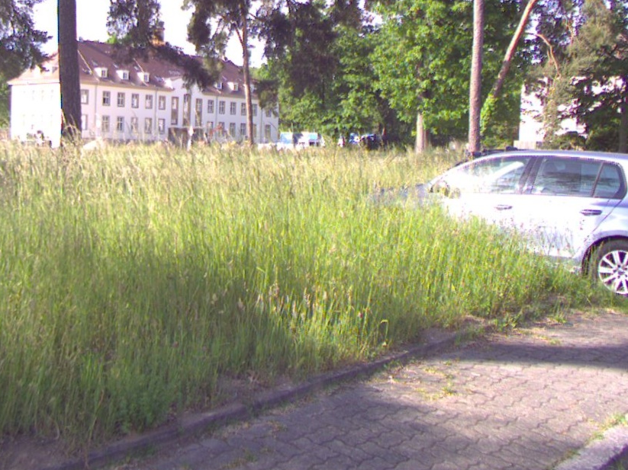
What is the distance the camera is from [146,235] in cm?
448

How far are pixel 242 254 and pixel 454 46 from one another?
2128 inches

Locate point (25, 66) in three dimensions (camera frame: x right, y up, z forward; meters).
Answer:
(-20.22, 11.31, 50.11)

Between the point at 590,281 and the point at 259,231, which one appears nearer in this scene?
the point at 259,231

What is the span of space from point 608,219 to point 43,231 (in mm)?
5959

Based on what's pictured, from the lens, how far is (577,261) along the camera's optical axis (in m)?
8.13

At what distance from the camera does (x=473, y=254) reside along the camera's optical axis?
7174mm

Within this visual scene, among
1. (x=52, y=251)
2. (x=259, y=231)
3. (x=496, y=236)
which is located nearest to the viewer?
(x=52, y=251)

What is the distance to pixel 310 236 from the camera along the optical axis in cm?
599

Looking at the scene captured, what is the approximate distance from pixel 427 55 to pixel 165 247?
191 feet

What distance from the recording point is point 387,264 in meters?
5.99

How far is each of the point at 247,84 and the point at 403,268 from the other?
59828 mm

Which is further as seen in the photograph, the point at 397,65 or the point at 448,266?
the point at 397,65

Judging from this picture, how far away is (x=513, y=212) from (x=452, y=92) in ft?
174

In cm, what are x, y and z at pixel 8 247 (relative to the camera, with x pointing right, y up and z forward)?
(-171, -8, 406)

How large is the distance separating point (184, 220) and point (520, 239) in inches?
146

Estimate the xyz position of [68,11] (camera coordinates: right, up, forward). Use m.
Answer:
(-4.69, 4.12, 13.71)

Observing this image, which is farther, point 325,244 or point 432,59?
point 432,59

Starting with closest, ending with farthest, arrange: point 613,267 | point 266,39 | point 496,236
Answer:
point 496,236, point 613,267, point 266,39

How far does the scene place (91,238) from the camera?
4764 mm

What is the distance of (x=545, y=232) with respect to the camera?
320 inches

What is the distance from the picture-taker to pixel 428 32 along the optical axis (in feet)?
178

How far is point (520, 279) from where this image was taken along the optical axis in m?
6.94
